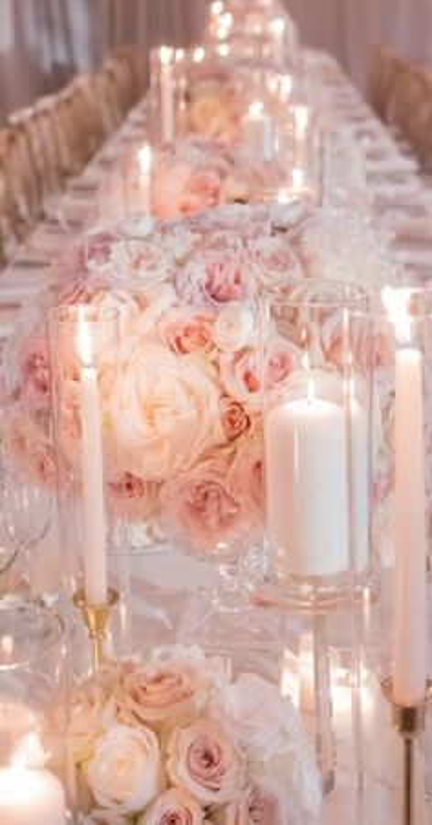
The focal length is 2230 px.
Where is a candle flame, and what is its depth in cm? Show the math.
Position in the image: (85, 339)
Opposite edges: (81, 306), (86, 364)
Span in the image = sqrt((86 - 81)^2 + (364 - 306)^2) = 58 px
Physical span ≈ 4.5 cm
Distance from the camera = focal length * physical span / span in the image = 2230 * 4.5 / 58 = 173.0 cm
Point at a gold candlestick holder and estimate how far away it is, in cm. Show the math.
Position in the image: (96, 622)
Opposite edges: (83, 589), (97, 668)
Span in the image = sqrt((97 - 83)^2 + (668 - 589)^2) = 80 px
Physical span ≈ 6.4 cm
Distance from the camera = focal length * physical span / span in the image = 2230 * 6.4 / 80 = 178.4 cm
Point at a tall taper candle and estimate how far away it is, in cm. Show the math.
Position in the image: (409, 535)
Opposite edges: (409, 348), (409, 703)
Span in the image = 703 - 348 = 355 px
Physical span ≈ 24.5 cm
Distance from the camera = focal length * physical span / span in the image = 2230 * 24.5 / 355 = 153.9 cm
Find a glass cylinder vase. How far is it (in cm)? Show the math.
Position in the image: (313, 452)
Opposite edges: (313, 284), (313, 613)
Span in the image = 613 - 284 = 329 px
Physical span ≈ 25.5 cm
Distance from the camera = focal length * physical span / span in the image = 2230 * 25.5 / 329 = 172.8 cm
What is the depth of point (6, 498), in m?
2.018
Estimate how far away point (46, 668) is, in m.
1.616
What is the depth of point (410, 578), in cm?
154.5
